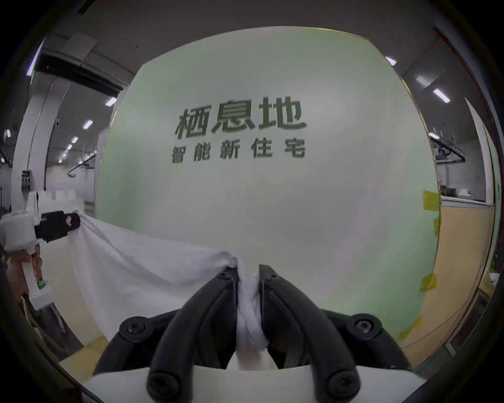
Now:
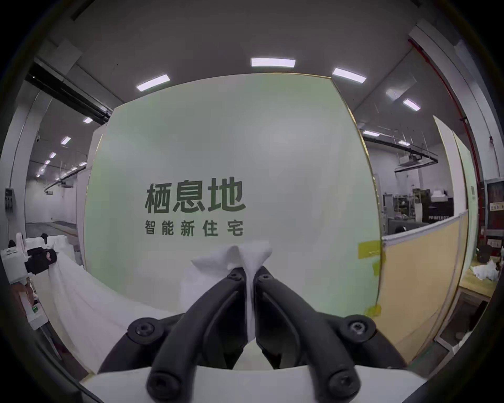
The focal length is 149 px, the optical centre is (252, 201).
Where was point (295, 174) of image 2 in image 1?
[355, 103]
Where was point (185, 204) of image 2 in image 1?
[228, 123]
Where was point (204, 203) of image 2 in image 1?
[253, 120]
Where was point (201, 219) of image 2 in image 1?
[250, 138]
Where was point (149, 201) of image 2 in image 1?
[181, 126]
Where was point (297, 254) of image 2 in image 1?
[368, 188]
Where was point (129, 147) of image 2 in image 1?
[160, 85]
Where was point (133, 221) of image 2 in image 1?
[157, 152]
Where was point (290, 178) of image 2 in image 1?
[351, 106]
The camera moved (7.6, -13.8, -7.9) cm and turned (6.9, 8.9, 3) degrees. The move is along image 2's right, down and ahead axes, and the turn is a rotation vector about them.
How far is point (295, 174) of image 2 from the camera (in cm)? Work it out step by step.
Match in image 1: (355, 103)
Lens distortion: too large to triangulate
Estimated depth ≈ 39.1 cm
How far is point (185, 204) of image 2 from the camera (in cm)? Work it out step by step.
Match in image 1: (228, 123)
Lens distortion: too large to triangulate
Estimated depth ≈ 38.1 cm
